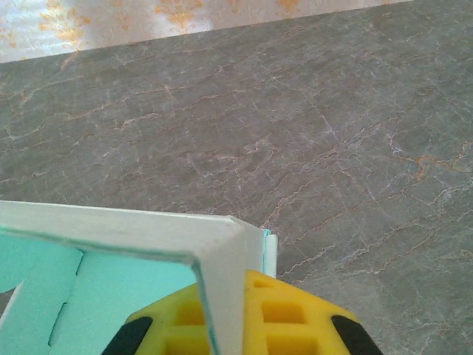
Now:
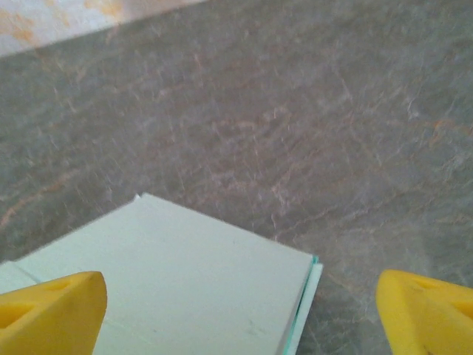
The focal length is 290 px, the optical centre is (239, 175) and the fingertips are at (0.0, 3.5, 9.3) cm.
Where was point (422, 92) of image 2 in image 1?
[400, 129]
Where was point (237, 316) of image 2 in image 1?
out of view
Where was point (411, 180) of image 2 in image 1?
[407, 215]
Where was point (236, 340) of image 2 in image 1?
out of view
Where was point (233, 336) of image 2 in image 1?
out of view
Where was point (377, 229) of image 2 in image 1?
[381, 270]
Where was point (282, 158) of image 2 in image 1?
[269, 193]
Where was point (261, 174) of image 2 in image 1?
[247, 210]
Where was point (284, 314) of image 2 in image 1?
out of view
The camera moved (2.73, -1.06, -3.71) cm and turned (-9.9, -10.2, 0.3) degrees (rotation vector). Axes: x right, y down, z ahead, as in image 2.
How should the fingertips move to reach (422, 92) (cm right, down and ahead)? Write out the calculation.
Same point in image 1: (400, 129)
Lens distortion: small
Without the rotation = (400, 129) rotated by (9.9, 10.2, -0.3) degrees = (486, 64)
Disparity in x = 486 − 422 = 64 px
Pixels from centre = 486 − 239 = 247 px
Depth = (focal length × move right − pixels from centre × move ahead) ÷ disparity = (290 × 2.73 − 247 × (-3.71)) ÷ 64 = (791.7 − (-916.37)) ÷ 64 = 1708.07 ÷ 64 = 26.7 cm
Right of the camera ≈ 17.1 cm
Down from the camera ≈ -7.7 cm
Offset = (right, down, depth) − fingertips = (17.1, -7.7, 26.7) − (0.0, 3.5, 9.3) = (17.1, -11.2, 17.4) cm
Would closing now pinch that exact spot? no
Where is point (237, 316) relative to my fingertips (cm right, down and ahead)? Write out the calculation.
Same point in image 1: out of view, so can't triangulate
Depth by eye ≈ 14.5 cm
Right of the camera = (x − centre x) × depth ÷ focal length = (237 − 239) × 14.5 ÷ 290 = -0.1 cm
Down from the camera = (y − centre y) × depth ÷ focal length = (316 − 175) × 14.5 ÷ 290 = 7.0 cm
Offset = (right, down, depth) − fingertips = (-0.1, 7.0, 14.5) − (0.0, 3.5, 9.3) = (-0.1, 3.5, 5.2) cm
Would closing now pinch that exact spot? no
